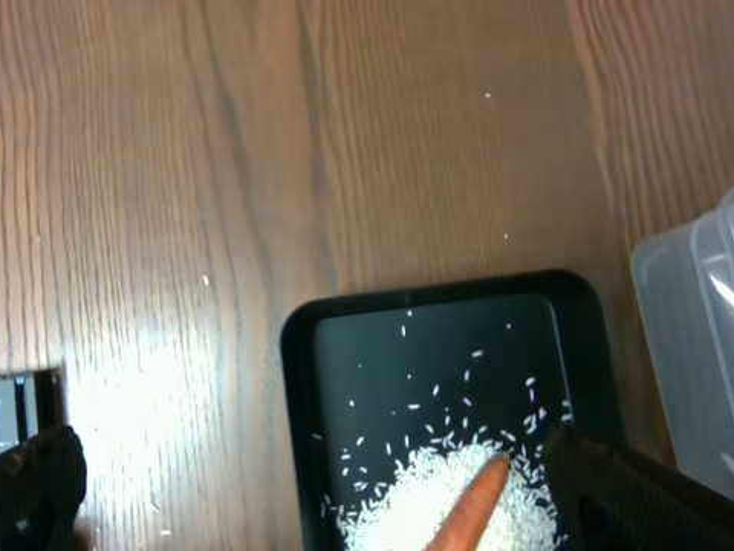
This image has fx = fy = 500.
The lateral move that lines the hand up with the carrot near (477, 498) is 3.9 in to the right.
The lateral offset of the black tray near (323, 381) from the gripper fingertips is 0.3 in to the right.
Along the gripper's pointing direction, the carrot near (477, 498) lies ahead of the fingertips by 5.3 in.
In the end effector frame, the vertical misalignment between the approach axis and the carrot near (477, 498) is 6.9 in down.
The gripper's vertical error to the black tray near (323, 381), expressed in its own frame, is 5.2 in down.
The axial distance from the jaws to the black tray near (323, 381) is 7.4 in.
